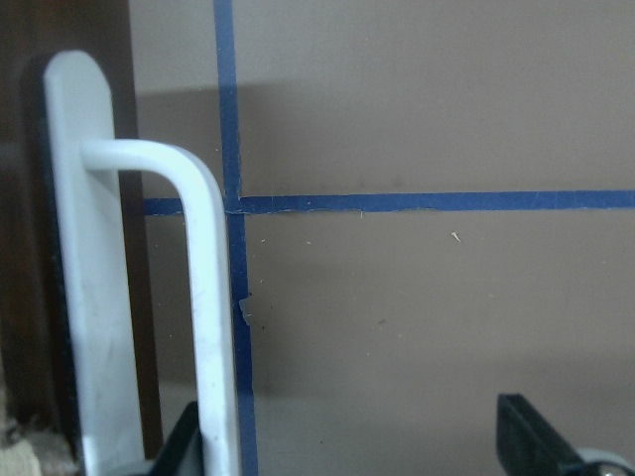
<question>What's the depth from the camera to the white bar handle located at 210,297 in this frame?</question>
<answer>Its depth is about 121 mm.</answer>
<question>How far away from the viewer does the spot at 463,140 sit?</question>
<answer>Roughly 243 mm from the viewpoint.</answer>
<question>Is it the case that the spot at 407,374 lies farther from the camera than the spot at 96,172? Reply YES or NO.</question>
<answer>YES</answer>
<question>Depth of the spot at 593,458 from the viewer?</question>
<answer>Roughly 260 mm.</answer>
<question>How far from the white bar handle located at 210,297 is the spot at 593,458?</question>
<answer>It's about 256 mm.</answer>
